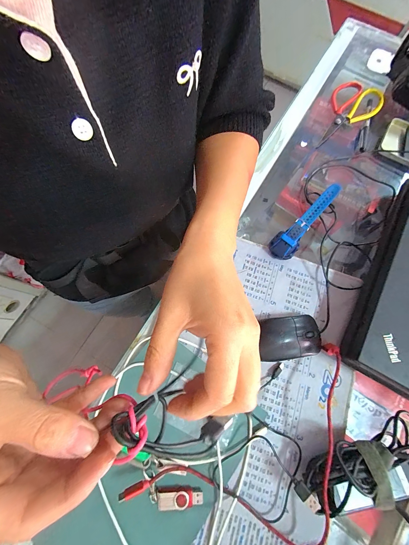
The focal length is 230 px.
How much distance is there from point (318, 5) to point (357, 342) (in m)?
2.014

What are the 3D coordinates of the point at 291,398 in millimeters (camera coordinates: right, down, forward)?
(120, 173, 315)

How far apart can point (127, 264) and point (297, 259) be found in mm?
269

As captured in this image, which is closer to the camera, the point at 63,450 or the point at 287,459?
the point at 63,450

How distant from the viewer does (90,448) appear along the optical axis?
0.121 meters

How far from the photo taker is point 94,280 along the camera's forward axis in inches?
13.04

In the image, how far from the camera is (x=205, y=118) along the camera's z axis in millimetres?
226

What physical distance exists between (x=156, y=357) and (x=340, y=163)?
52.1 centimetres

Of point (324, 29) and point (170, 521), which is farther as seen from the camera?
point (324, 29)

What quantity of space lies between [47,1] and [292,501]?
19.10 inches

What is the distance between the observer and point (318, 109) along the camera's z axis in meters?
0.596

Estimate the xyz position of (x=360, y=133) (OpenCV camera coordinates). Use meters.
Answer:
(0.301, -0.268, 0.442)

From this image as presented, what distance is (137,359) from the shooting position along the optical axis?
0.320 m

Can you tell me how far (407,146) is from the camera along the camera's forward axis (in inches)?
17.18

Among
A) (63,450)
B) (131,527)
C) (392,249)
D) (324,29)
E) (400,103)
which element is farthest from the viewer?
(324,29)

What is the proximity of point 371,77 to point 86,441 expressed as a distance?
0.813 metres

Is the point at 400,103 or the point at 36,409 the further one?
the point at 400,103

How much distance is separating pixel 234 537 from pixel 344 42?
0.926 metres

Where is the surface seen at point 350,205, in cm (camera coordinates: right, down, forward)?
(31.1, -14.3, 48.9)

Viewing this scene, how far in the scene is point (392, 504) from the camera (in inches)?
9.64

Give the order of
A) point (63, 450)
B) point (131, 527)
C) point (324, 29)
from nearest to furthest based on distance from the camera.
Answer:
point (63, 450), point (131, 527), point (324, 29)

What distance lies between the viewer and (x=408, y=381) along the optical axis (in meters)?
0.263

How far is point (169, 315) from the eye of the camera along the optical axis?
145mm
